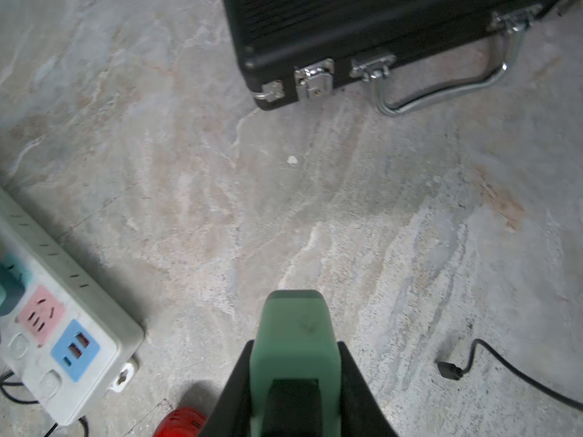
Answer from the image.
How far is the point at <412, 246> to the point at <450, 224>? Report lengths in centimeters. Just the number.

3.5

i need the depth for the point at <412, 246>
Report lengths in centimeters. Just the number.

20.3

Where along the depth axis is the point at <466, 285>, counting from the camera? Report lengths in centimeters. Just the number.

19.6

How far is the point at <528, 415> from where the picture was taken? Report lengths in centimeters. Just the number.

18.4

